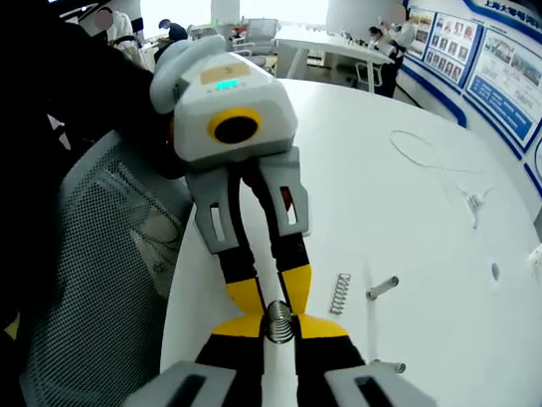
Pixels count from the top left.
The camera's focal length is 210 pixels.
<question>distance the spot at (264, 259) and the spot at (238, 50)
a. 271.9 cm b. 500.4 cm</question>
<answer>a</answer>
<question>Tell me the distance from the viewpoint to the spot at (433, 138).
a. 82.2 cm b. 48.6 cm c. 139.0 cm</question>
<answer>b</answer>
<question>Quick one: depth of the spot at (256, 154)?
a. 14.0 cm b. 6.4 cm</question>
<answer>a</answer>
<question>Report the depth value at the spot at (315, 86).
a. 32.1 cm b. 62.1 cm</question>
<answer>b</answer>
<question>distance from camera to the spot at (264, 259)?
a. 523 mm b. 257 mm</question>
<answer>b</answer>
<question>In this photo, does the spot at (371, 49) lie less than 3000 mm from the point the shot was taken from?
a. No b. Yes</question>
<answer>b</answer>
